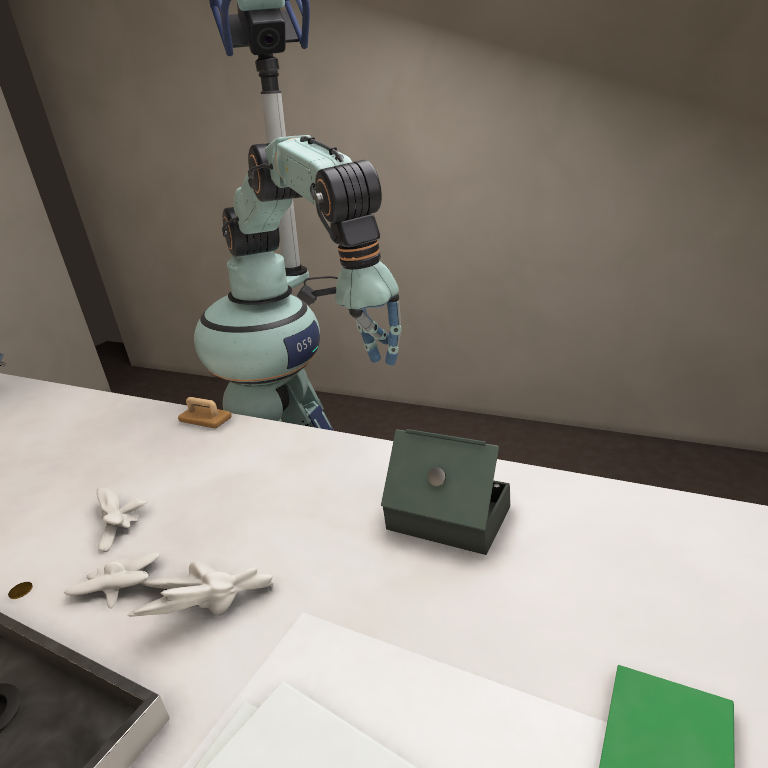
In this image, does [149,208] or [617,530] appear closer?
[617,530]

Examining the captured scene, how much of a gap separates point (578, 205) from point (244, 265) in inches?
54.64

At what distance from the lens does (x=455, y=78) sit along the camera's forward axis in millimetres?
2188

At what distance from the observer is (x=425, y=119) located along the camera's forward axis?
7.575ft

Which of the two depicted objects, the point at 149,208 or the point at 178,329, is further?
the point at 178,329

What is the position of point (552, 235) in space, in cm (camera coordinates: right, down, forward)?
(67.2, -59.2, 227.3)

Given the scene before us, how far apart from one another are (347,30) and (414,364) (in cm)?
147.2

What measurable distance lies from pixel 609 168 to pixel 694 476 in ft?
3.92

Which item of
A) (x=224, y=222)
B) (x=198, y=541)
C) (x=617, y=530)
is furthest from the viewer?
(x=224, y=222)

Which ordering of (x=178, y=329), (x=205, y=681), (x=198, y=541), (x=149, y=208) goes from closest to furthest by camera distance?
(x=205, y=681)
(x=198, y=541)
(x=149, y=208)
(x=178, y=329)

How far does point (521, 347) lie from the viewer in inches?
100.23

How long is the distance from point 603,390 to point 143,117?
2676 millimetres

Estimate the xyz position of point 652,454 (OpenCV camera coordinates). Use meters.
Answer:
(1.096, 0.288, 2.328)

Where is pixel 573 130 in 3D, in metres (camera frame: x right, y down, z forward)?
(0.690, -0.923, 2.077)

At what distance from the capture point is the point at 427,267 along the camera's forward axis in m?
2.59

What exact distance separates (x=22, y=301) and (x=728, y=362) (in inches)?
133.75

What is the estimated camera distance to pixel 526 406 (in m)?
2.66

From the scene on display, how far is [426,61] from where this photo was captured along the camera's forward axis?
2.21 m

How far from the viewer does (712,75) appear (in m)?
1.82

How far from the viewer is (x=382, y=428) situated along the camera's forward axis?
2784mm

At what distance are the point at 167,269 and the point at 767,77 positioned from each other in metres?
2.98

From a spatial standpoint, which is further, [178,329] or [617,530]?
[178,329]

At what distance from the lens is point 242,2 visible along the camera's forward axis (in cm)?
130.0
